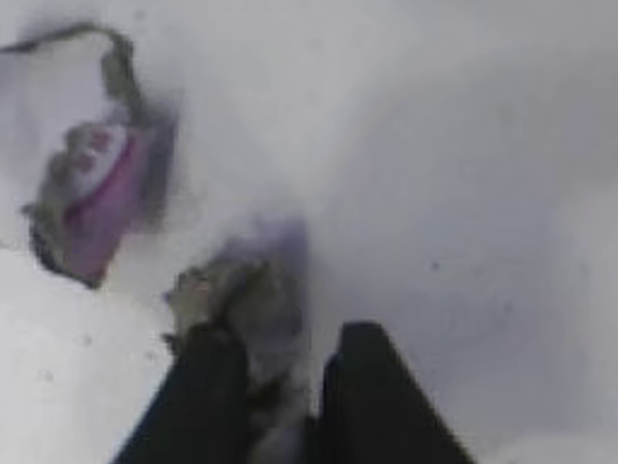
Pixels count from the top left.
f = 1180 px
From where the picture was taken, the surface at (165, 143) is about 5.0 inches away.
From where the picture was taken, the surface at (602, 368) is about 5.1 inches away.
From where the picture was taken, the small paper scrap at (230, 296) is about 5.0 inches away.
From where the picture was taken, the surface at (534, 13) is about 4.6 inches away.
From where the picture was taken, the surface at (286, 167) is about 4.9 inches away.
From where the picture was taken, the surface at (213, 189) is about 5.0 inches away.
